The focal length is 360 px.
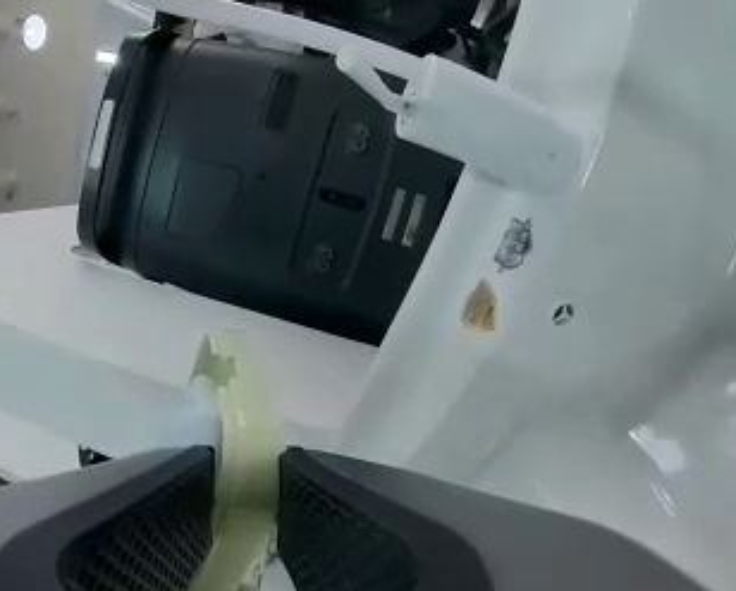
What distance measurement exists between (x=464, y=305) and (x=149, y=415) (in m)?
0.414

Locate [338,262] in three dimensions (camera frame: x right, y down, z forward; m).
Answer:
(-0.054, -0.063, 0.680)

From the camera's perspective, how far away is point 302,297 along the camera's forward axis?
690 mm

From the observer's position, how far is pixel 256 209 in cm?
62.4

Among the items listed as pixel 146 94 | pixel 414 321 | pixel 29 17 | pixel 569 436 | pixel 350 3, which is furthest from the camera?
pixel 29 17

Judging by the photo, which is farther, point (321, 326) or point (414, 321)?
point (321, 326)

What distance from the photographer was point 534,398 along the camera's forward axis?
0.280m

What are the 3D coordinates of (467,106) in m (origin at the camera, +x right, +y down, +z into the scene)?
(0.064, -0.110, 0.207)

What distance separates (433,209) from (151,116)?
0.563 m

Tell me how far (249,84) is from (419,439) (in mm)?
627

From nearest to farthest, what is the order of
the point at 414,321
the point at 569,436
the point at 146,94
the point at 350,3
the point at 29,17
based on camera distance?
the point at 569,436
the point at 414,321
the point at 146,94
the point at 350,3
the point at 29,17

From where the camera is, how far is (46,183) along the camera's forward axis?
12.919 feet

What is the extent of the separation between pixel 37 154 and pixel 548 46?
6.488 m

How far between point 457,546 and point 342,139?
25.79 inches

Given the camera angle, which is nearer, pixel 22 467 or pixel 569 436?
pixel 569 436

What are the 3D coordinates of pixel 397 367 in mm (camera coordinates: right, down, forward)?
(30, 68, 355)

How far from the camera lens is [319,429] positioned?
0.456 metres

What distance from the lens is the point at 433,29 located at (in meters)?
0.852

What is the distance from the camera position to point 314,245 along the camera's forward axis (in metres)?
0.663

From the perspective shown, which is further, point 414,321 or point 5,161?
point 5,161

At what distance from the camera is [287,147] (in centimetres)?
61.1

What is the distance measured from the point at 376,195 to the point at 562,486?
529 mm

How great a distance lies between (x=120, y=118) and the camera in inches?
19.56
